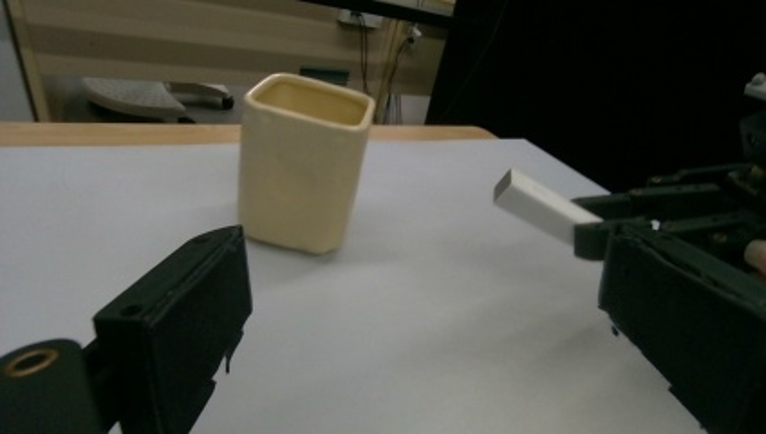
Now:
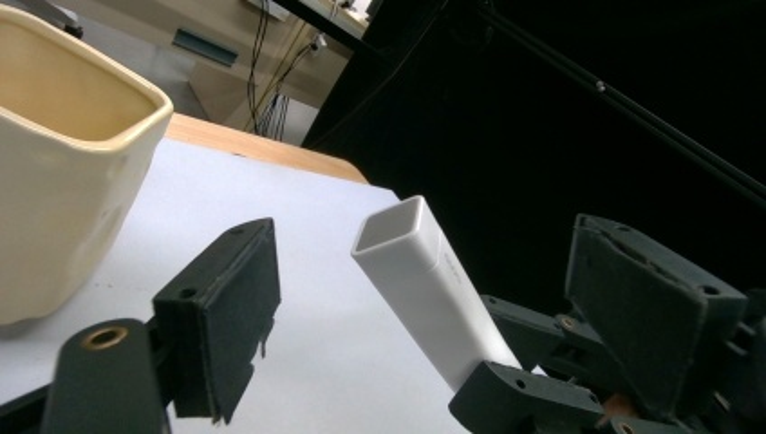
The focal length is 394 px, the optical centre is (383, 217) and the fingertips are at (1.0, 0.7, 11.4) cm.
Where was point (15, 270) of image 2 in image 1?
[327, 214]
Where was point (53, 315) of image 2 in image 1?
[340, 249]
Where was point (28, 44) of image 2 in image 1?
[289, 91]
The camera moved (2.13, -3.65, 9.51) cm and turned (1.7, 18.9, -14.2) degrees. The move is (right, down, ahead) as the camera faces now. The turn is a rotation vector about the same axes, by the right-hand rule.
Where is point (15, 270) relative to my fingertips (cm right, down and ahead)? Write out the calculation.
In image 1: (327, 214)
Lens distortion: small
Corrected for the turn = (327, 214) rotated by (-1.7, -18.9, 14.2) degrees = (185, 194)
Disparity in x = 185 - 15 = 170 px
Pixels from centre = 185 - 383 = -198 px
Depth = (focal length * move right - pixels from centre * move ahead) / disparity = (394 * 2.13 - (-198) * 9.51) / 170 = (839.22 - (-1882.98)) / 170 = 2722.2 / 170 = 16.0 cm
Right of the camera ≈ -15.1 cm
Down from the camera ≈ 2.2 cm
Offset = (right, down, depth) - fingertips = (-15.1, 2.2, 16.0) - (1.0, 0.7, 11.4) = (-16.1, 1.5, 4.6) cm
Between the fingers? no
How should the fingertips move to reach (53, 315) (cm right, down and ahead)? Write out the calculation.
In image 1: (340, 249)
Lens distortion: small
Corrected for the turn = (340, 249) rotated by (-1.7, -18.9, 14.2) degrees = (190, 235)
Disparity in x = 190 - 53 = 137 px
Pixels from centre = 190 - 383 = -193 px
Depth = (focal length * move right - pixels from centre * move ahead) / disparity = (394 * 2.13 - (-193) * 9.51) / 137 = (839.22 - (-1835.43)) / 137 = 2674.65 / 137 = 19.5 cm
Right of the camera ≈ -16.5 cm
Down from the camera ≈ 5.0 cm
Offset = (right, down, depth) - fingertips = (-16.5, 5.0, 19.5) - (1.0, 0.7, 11.4) = (-17.5, 4.3, 8.1) cm
Between the fingers? no
